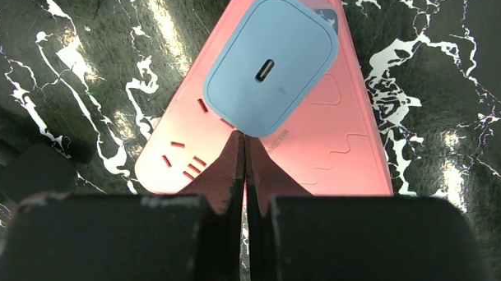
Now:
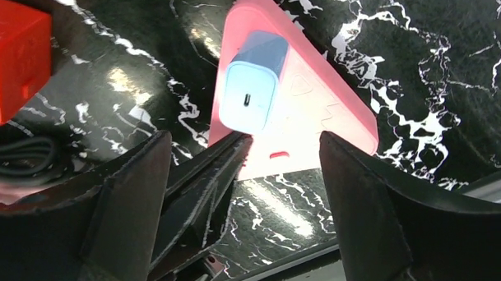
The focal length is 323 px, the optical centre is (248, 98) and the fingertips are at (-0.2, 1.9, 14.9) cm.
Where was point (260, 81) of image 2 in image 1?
[306, 39]
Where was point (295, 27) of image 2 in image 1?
[343, 13]
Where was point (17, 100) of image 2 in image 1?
out of view
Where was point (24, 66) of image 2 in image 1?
out of view
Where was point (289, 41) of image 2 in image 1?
[338, 23]
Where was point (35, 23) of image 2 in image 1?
out of view
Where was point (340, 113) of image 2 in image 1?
[361, 150]
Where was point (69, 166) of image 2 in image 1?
out of view
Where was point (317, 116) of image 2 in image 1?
[330, 143]
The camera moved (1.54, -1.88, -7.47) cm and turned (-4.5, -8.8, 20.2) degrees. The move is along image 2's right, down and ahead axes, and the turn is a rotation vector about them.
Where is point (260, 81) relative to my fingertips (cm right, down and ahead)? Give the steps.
Match in image 1: (306, 39)
Lens distortion: small
With the camera's turn undone = (306, 39) rotated by (4.5, 8.8, -20.2) degrees = (329, -16)
Disparity in y = -16 - 81 = -97 px
Pixels from centre = -16 - 98 = -114 px
Depth = (focal length * move down - pixels from centre * move ahead) / disparity = (323 * (-1.88) - (-114) * (-7.47)) / (-97) = (-607.24 - 851.58) / (-97) = -1458.82 / (-97) = 15.0 cm
Right of the camera = (x - centre x) * depth / focal length = (260 - 248) * 15.0 / 323 = 0.6 cm
Down from the camera = (y - centre y) * depth / focal length = (81 - 98) * 15.0 / 323 = -0.8 cm
Offset = (right, down, depth) - fingertips = (0.6, -0.8, 15.0) - (-0.2, 1.9, 14.9) = (0.8, -2.7, 0.1) cm
Would closing now pinch that exact spot? no
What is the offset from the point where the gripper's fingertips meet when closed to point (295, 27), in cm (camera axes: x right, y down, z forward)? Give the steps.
Match in image 1: (343, 13)
Lens distortion: small
With the camera's turn undone = (343, 13) rotated by (4.5, 8.8, -20.2) degrees = (359, -59)
Disparity in y = -59 - 27 = -86 px
Pixels from centre = -59 - 98 = -157 px
Depth = (focal length * move down - pixels from centre * move ahead) / disparity = (323 * (-1.88) - (-157) * (-7.47)) / (-86) = (-607.24 - 1172.79) / (-86) = -1780.03 / (-86) = 20.7 cm
Right of the camera = (x - centre x) * depth / focal length = (295 - 248) * 20.7 / 323 = 3.0 cm
Down from the camera = (y - centre y) * depth / focal length = (27 - 98) * 20.7 / 323 = -4.6 cm
Offset = (right, down, depth) - fingertips = (3.0, -4.6, 20.7) - (-0.2, 1.9, 14.9) = (3.2, -6.5, 5.8) cm
Would closing now pinch that exact spot? no
